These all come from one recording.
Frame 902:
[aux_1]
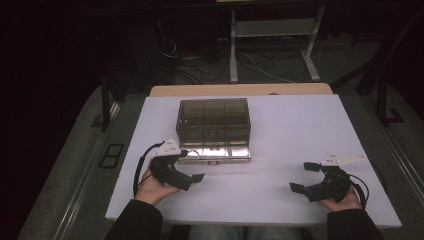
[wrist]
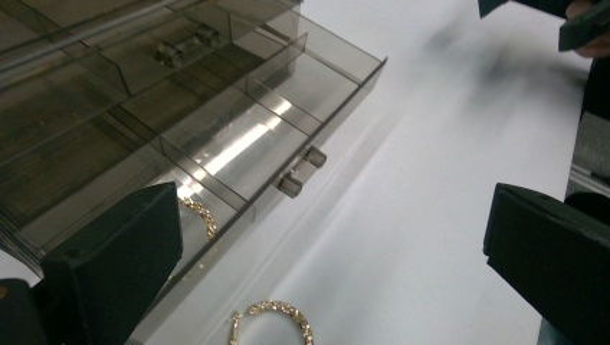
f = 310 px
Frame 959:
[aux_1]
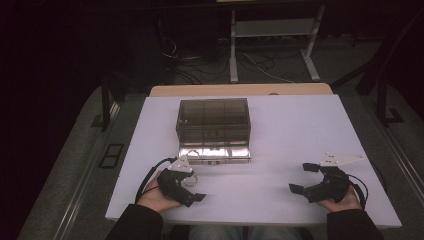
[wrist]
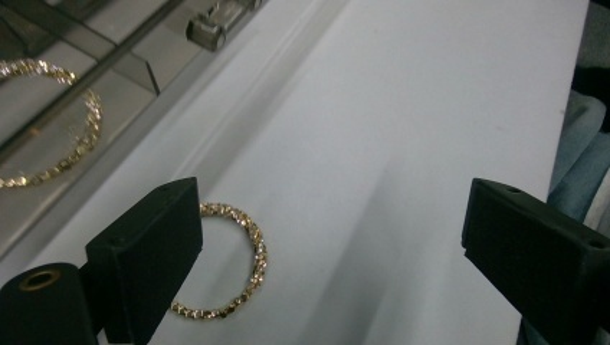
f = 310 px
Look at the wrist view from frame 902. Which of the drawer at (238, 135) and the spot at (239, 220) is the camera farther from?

drawer at (238, 135)

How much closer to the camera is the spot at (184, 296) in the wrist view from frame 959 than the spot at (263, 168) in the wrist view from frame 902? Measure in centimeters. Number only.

11.3

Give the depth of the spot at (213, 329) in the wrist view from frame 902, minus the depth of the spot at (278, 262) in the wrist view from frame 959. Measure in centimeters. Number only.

3.7

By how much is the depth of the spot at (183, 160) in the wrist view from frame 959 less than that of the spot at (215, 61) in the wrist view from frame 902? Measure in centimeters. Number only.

5.3

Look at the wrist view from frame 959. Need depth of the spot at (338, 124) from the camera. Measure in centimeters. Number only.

15.9

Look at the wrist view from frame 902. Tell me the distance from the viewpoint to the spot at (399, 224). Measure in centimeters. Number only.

21.8

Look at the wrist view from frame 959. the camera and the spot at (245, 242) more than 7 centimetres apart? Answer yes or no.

Yes

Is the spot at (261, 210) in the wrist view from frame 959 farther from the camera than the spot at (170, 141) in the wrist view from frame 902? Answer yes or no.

No

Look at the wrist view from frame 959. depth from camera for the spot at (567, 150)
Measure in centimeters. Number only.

26.5

